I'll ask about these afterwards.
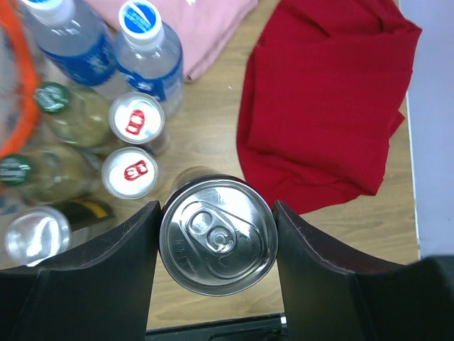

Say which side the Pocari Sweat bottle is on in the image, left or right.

left

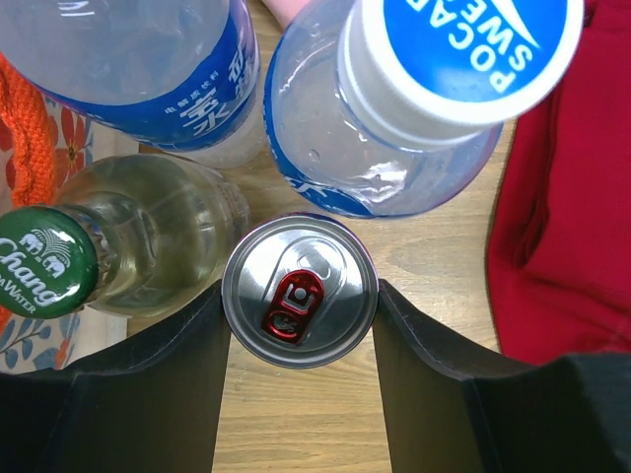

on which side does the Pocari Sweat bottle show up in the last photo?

right

